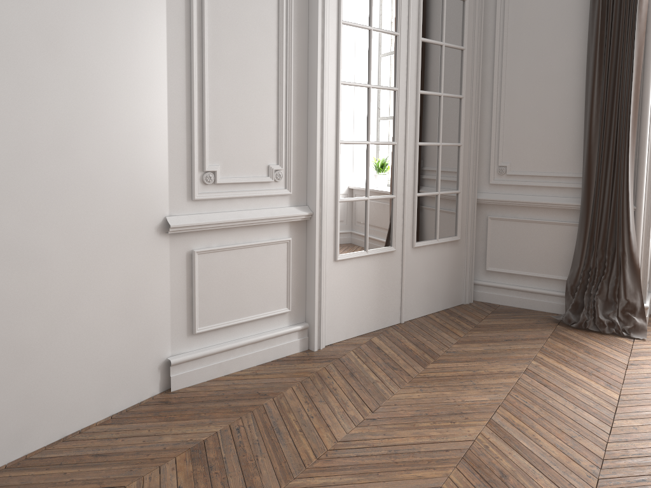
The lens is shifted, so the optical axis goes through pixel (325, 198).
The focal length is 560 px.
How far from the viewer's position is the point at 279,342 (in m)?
3.04

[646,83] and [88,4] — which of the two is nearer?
[88,4]

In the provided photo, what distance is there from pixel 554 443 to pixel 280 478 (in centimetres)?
108

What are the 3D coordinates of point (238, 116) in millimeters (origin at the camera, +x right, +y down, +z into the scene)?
(-434, -406, 2787)

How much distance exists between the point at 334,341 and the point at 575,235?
1.85m

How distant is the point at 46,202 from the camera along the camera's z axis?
2076 mm

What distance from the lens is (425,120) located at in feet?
12.1

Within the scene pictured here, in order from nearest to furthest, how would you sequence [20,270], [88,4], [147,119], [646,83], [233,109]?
[20,270] < [88,4] < [147,119] < [233,109] < [646,83]

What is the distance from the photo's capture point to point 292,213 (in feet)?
9.85

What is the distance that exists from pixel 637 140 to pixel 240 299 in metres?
2.69

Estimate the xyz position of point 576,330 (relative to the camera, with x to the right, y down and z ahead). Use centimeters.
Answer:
(160, 84, 358)

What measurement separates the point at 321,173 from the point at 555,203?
1792 millimetres

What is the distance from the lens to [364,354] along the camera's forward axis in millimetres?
3108

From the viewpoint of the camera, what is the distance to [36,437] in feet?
6.88

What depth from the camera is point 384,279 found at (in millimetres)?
3541

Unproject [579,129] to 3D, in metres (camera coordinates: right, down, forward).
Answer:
(1.72, -0.46, 3.81)

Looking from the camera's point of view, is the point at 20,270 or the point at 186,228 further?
the point at 186,228

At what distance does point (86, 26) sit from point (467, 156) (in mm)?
2725

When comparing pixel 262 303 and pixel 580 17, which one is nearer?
pixel 262 303

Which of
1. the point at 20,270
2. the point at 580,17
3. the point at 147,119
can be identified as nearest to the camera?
the point at 20,270

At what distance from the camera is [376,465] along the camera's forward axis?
2.03 metres

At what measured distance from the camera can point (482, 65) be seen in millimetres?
4124

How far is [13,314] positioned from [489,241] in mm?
3182
